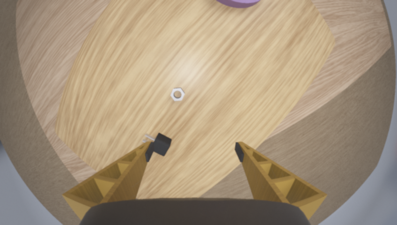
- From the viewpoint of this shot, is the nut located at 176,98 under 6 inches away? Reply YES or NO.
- NO
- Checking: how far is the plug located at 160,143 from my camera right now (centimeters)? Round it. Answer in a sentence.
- The distance from the camera to the plug located at 160,143 is 23 centimeters.
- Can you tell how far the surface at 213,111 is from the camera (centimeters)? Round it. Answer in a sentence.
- From the lens, the surface at 213,111 is about 24 centimeters away.
